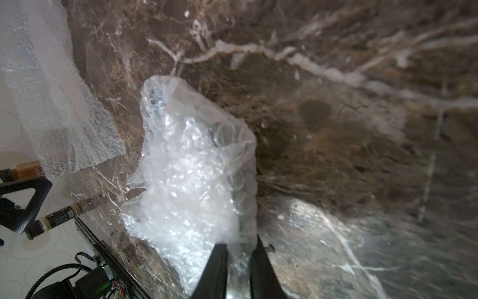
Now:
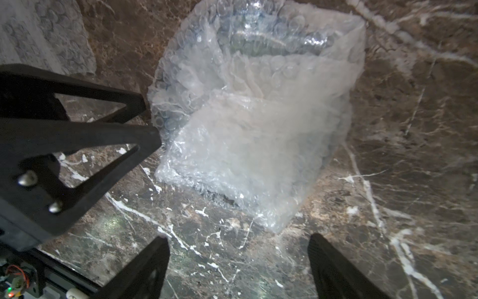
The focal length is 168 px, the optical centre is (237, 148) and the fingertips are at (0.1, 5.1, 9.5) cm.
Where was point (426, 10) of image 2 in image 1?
[403, 46]
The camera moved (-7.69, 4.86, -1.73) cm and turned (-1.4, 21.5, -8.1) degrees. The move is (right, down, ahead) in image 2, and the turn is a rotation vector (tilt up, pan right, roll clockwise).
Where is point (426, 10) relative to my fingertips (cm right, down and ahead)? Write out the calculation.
Match in image 1: (403, 46)
Lens distortion: small
With the camera's turn undone = (403, 46) rotated by (1.4, -21.5, 8.1) degrees = (319, 81)
Disparity in x = 319 - 426 = -107 px
Pixels from centre = 319 - 237 = 82 px
Depth = (focal length × move right - pixels from centre × move ahead) / disparity = (168 × (-7.69) - 82 × (-1.73)) / (-107) = (-1291.92 - (-141.86)) / (-107) = -1150.06 / (-107) = 10.7 cm
Right of the camera ≈ 12.1 cm
Down from the camera ≈ -8.2 cm
Offset = (right, down, depth) - fingertips = (12.1, -8.2, 10.7) - (0.1, 5.1, 9.5) = (12.0, -13.3, 1.2) cm
Would closing now pinch that exact spot? no
